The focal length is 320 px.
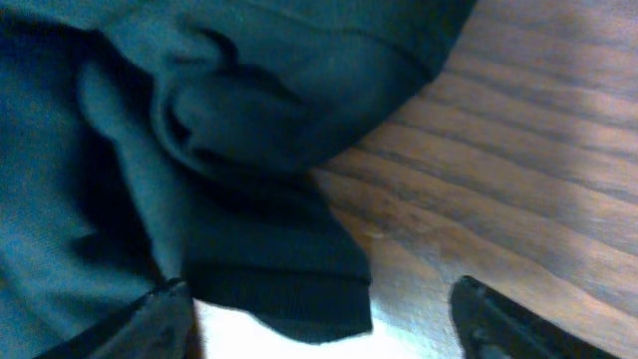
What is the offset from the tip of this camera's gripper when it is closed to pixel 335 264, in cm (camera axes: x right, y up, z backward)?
(0.5, 0.7, -0.9)

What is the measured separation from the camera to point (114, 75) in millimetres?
107

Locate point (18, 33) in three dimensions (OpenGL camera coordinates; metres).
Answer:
(-0.094, 0.045, -0.099)

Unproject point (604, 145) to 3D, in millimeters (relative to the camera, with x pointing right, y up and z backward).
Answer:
(88, 11, -100)

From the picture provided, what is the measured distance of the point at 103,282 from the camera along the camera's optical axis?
0.332ft

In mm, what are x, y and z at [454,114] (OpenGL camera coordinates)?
(43, 22, -106)

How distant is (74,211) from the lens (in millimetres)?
98

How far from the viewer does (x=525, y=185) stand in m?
0.10

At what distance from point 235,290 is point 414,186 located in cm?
6.6

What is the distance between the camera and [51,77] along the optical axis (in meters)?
0.10

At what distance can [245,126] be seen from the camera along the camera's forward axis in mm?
105

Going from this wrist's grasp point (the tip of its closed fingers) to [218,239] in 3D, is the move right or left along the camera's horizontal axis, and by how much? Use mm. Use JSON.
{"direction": "left", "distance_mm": 32}

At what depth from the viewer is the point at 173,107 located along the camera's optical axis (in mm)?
104

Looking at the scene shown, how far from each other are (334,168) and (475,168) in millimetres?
46

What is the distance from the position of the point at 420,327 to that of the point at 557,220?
57 mm

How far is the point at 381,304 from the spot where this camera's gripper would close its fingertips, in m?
0.03

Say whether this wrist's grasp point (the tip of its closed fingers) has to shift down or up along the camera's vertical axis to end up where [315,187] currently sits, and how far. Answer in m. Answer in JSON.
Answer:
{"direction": "up", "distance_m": 0.031}

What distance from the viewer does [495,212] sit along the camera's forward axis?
0.11 meters

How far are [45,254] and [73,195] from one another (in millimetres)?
19

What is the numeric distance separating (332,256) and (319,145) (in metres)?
0.04

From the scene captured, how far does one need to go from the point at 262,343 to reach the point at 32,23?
0.13m

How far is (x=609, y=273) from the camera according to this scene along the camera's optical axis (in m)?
0.10
